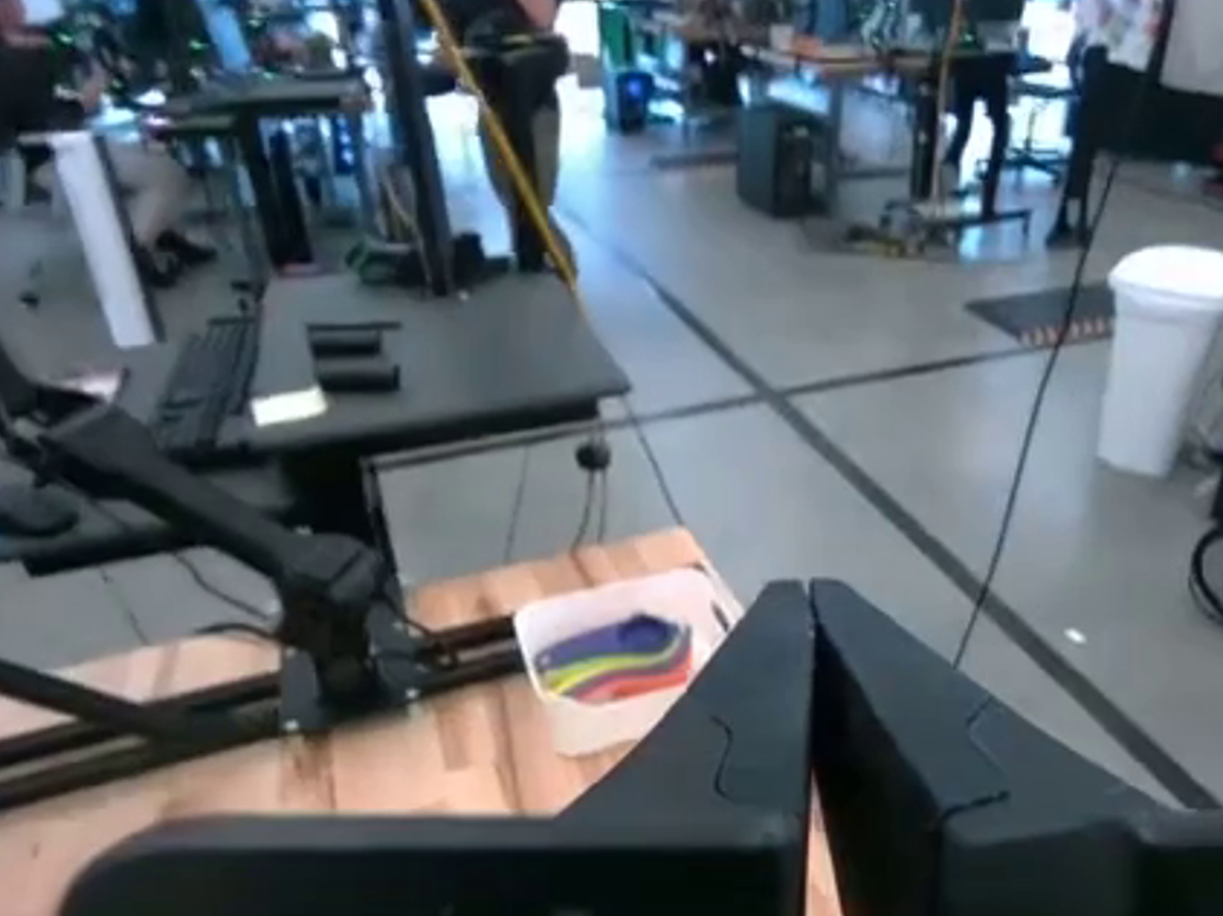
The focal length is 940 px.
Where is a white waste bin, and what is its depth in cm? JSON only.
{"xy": [1169, 349], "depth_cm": 276.4}
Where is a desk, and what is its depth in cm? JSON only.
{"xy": [433, 363], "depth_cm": 123.7}
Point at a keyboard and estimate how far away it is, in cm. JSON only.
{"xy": [198, 386], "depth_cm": 124.9}
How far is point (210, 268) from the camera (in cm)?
410.8
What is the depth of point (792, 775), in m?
0.063
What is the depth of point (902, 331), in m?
4.019
